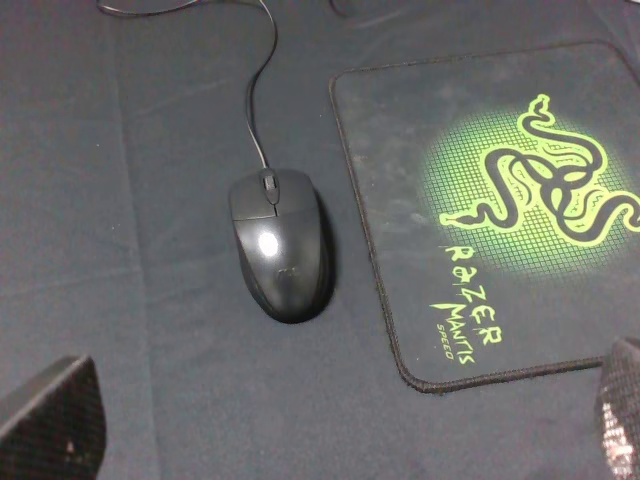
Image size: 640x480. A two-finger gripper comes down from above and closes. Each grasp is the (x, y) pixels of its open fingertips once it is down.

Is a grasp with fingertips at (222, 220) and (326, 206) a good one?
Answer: Yes

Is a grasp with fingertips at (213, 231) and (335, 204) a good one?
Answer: Yes

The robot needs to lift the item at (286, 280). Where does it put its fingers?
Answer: [[221, 254], [338, 235]]

